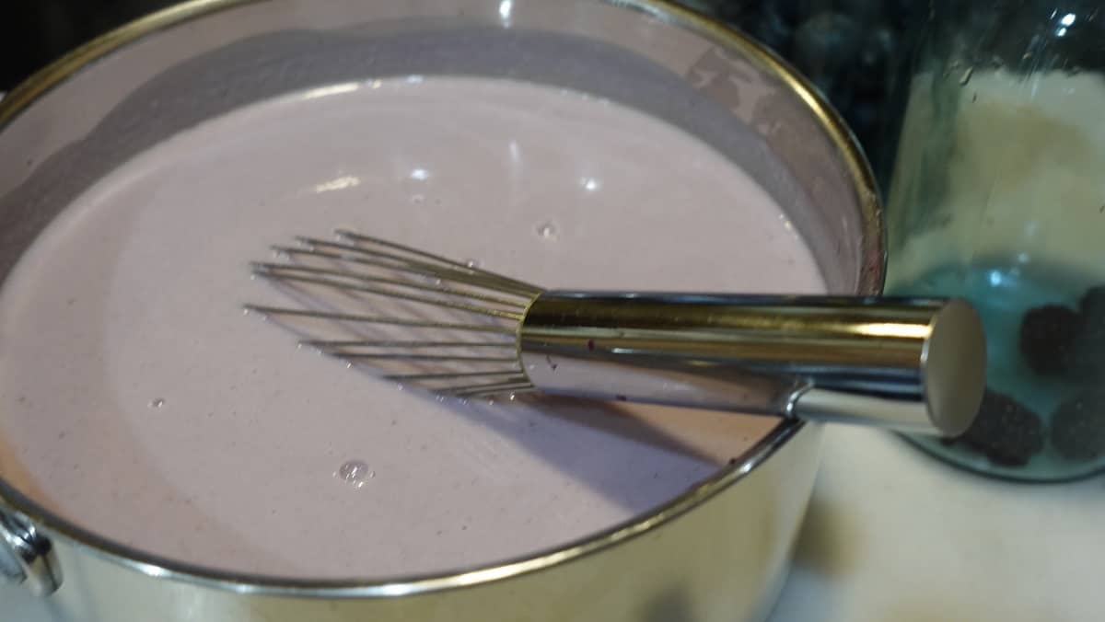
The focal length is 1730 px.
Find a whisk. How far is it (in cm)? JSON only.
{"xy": [628, 340], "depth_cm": 44.2}
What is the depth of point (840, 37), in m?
0.59
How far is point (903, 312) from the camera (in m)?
0.40
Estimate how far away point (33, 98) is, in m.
0.56
